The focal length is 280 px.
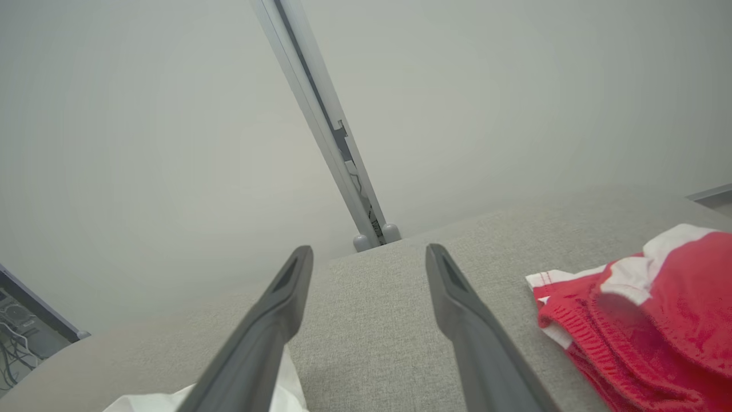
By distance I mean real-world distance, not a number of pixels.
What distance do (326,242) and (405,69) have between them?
0.419 metres

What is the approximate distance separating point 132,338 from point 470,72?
28.76 inches

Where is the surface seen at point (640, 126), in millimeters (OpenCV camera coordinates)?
(571, -212, 561)

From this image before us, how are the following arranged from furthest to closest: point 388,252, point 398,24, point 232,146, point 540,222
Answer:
1. point 232,146
2. point 398,24
3. point 388,252
4. point 540,222

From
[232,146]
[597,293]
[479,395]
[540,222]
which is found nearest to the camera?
[479,395]

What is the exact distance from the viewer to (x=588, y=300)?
0.545ft

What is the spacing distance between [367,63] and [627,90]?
51.0 centimetres

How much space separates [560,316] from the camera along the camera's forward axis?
16.8 centimetres

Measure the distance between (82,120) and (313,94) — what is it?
0.485 meters

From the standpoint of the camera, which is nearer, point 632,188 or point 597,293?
point 597,293

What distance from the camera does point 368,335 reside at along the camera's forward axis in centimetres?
25.7

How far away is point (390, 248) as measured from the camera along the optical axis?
38.6 centimetres

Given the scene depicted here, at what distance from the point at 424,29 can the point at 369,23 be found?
0.318 ft

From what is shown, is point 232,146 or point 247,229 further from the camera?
point 247,229

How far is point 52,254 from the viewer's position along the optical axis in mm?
720

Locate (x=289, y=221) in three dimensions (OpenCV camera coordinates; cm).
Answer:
(-18.3, -1.8, 68.2)

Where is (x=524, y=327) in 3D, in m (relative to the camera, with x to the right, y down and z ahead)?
(0.119, 0.074, 0.210)

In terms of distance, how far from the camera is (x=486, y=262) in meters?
0.288

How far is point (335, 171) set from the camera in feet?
2.054

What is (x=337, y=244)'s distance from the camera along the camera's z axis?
71.9 cm

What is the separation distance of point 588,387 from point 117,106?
81.4cm

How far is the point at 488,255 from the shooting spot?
11.68 inches

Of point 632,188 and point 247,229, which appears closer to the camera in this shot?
point 632,188
